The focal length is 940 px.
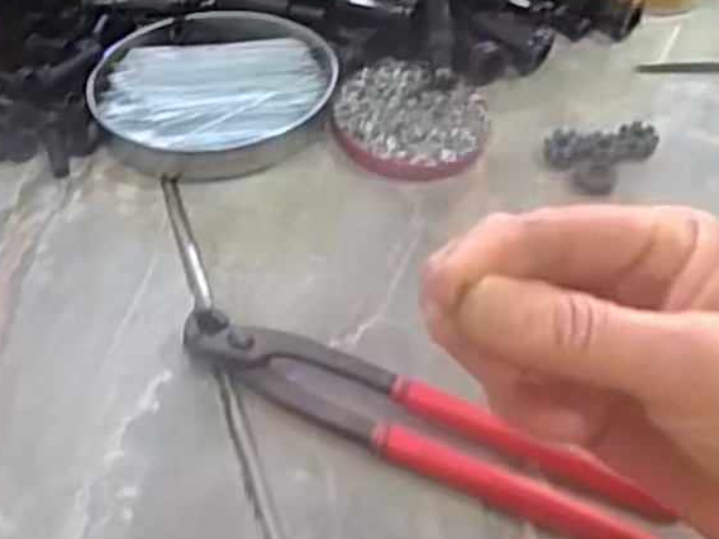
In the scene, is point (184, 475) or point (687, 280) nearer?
point (687, 280)

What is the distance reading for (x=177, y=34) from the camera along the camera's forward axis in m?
0.54

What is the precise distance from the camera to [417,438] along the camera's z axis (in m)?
0.41

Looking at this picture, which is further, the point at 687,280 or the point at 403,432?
the point at 403,432

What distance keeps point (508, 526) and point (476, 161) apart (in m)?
0.20

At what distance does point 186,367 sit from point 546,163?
22.3cm

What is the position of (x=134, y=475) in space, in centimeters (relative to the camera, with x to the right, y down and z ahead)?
(-9.5, 8.7, 39.5)

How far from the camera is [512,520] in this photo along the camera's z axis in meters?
0.41

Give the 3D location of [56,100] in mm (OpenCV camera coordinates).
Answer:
(-169, -94, 502)

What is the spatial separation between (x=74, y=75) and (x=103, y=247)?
11.2 cm

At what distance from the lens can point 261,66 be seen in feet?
1.76

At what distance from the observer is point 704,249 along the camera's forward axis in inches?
11.28

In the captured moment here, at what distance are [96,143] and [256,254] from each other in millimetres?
114

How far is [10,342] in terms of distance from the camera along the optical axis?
0.42m

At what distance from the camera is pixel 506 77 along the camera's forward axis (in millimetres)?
578

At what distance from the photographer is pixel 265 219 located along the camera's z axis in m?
0.49

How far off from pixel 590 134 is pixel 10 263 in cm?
30.9

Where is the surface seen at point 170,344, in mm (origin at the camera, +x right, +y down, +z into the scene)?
(-89, 36, 436)

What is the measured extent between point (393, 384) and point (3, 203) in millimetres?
221

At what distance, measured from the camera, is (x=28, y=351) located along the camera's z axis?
1.383 ft
